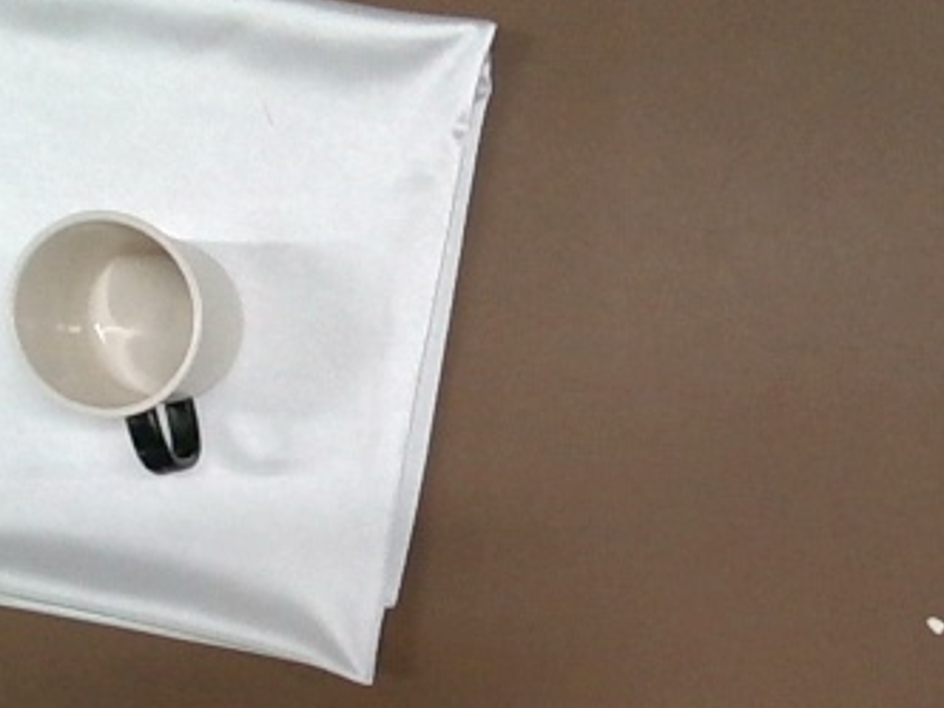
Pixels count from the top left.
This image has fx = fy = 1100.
How much is the width of the cup? Give it in mm.
105 millimeters
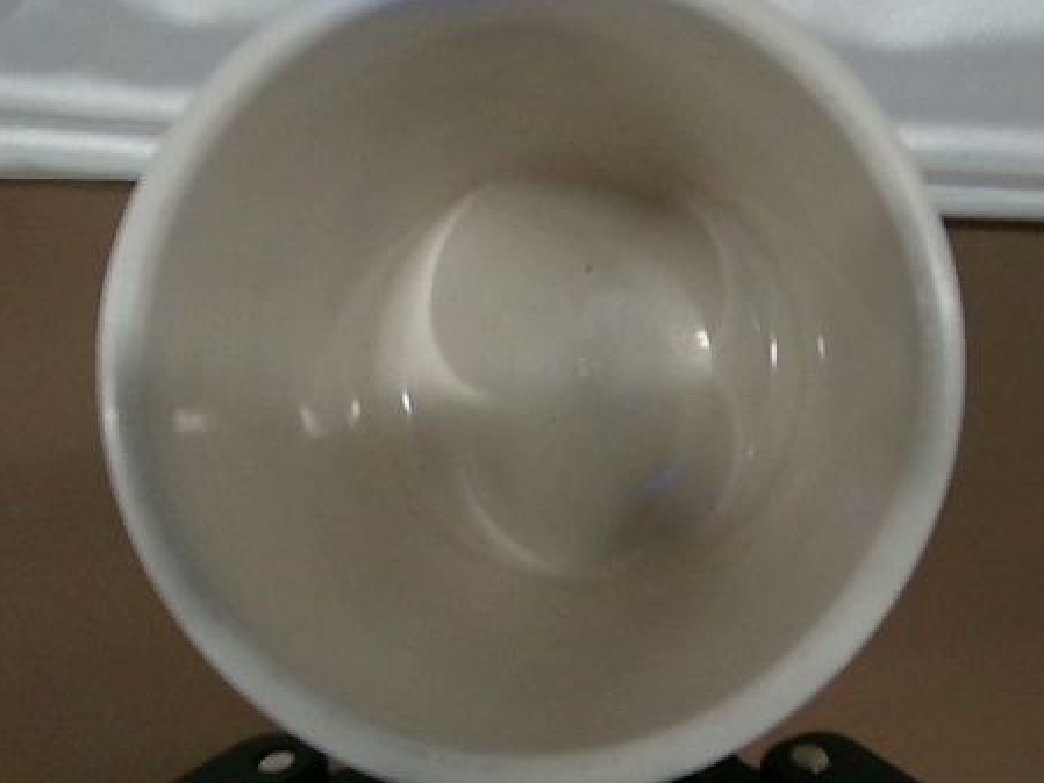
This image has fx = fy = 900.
How much is the width of the white mug? Give it in mm.
95 millimeters
